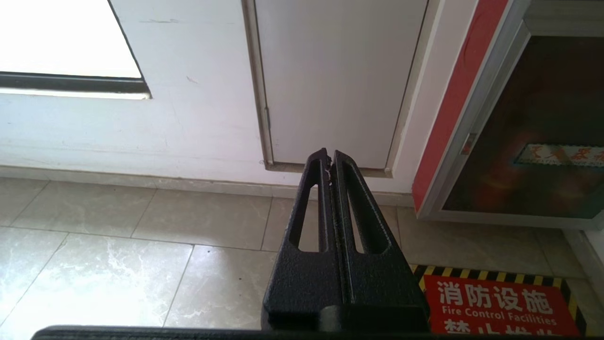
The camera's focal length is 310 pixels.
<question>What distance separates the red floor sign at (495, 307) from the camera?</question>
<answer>1130 mm</answer>
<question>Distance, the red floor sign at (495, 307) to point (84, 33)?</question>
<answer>1793 mm</answer>
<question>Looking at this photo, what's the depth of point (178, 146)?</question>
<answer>1337 mm</answer>
